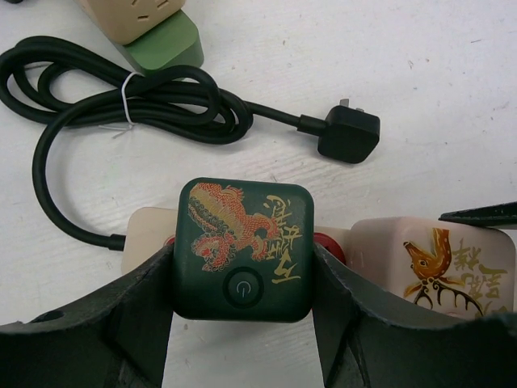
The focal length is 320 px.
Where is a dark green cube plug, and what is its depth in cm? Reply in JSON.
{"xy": [243, 246], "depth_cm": 12.1}
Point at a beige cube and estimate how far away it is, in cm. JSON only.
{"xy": [451, 268], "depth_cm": 13.0}
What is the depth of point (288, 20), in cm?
24.0
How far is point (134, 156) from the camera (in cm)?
21.3
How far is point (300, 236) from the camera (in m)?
0.12
